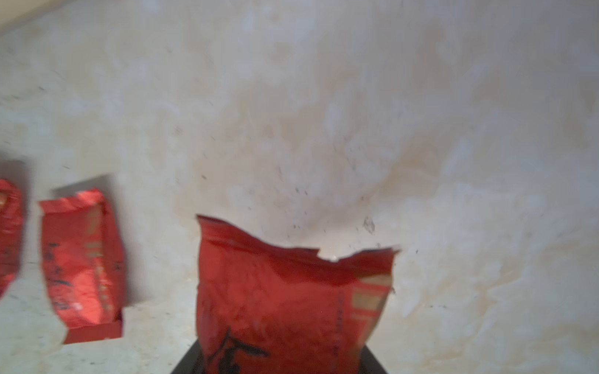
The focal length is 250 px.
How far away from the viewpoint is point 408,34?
0.529ft

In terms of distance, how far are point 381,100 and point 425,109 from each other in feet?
0.091

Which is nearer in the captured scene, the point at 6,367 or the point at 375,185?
the point at 375,185

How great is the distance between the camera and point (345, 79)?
165mm

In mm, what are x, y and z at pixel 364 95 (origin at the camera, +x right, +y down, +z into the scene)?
(41, -54, 165)

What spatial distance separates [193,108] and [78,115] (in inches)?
3.54

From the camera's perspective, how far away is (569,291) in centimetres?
17.0

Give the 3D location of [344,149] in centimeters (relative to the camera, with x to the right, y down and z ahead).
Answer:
(2.9, -2.3, 16.8)

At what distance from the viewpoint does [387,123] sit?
16.6cm

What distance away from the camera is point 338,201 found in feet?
0.560

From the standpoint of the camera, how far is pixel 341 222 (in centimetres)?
17.2

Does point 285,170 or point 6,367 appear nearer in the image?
point 285,170

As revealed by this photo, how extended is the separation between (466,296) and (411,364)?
5.9 cm

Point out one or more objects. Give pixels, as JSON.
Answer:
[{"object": "red foil sachet", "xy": [287, 296]}]

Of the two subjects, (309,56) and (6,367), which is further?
(6,367)

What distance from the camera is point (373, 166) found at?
168 mm

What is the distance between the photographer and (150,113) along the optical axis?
17.0cm
